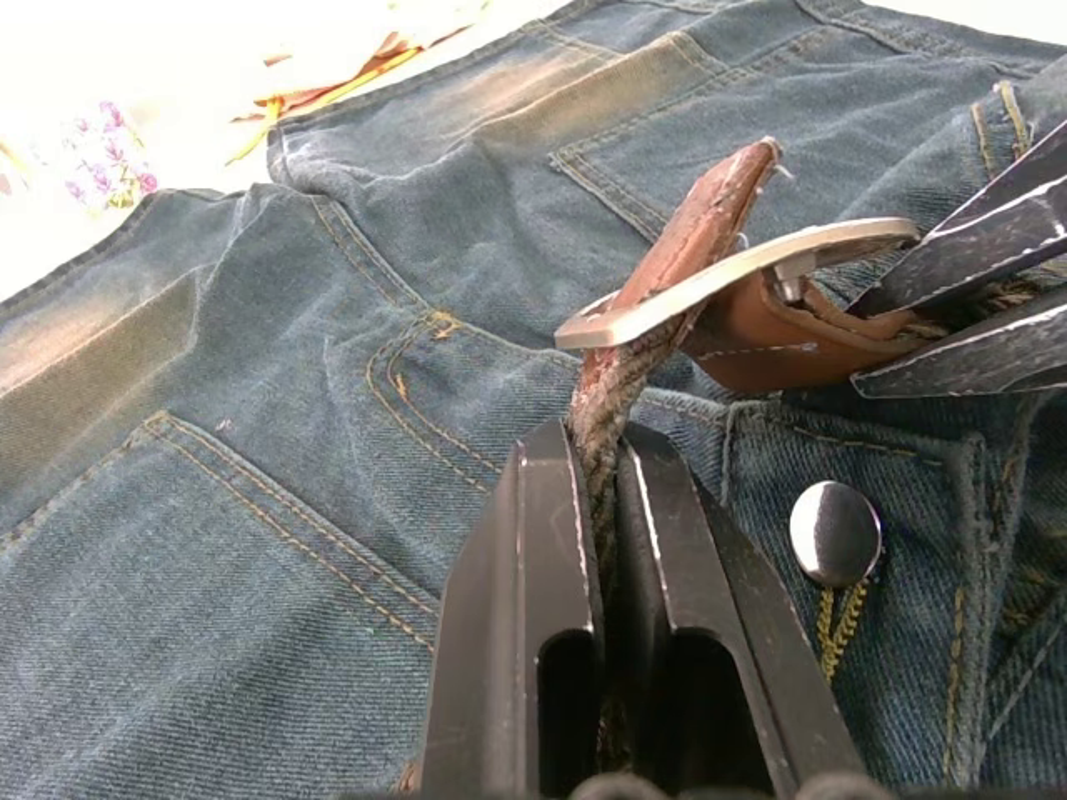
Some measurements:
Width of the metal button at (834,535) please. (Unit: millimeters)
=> 14 millimeters, roughly.
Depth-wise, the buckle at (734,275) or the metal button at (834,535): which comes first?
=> The buckle, I think.
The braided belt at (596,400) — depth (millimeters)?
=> Approximately 77 millimeters.
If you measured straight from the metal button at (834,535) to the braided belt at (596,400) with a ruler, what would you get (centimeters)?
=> I get 5.1 centimeters.
